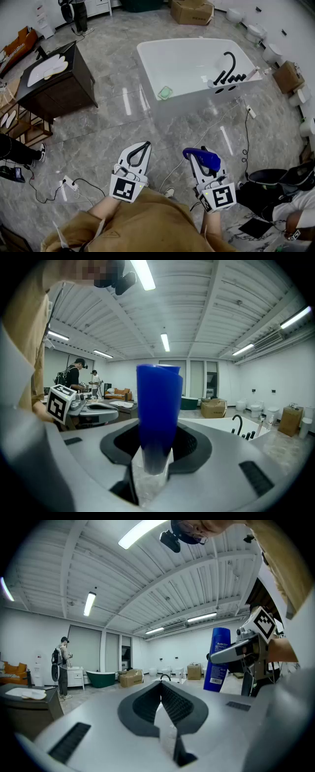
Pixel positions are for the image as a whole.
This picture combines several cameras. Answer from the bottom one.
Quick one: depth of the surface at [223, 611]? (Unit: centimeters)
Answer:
243.7 cm
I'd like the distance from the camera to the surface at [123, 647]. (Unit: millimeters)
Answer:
4180 mm
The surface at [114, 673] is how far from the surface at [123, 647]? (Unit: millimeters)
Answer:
1728 mm
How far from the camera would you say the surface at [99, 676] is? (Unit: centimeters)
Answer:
223.9 cm
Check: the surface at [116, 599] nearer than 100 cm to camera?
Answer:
no
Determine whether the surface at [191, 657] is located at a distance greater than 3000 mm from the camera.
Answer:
yes
